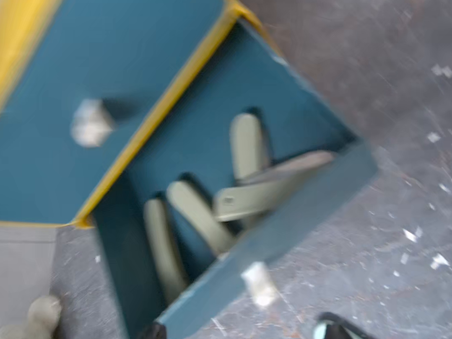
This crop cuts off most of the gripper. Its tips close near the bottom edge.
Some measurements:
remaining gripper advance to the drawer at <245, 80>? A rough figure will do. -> About 18 centimeters.
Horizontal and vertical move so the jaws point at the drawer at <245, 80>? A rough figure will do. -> 0 centimeters left / 5 centimeters up.
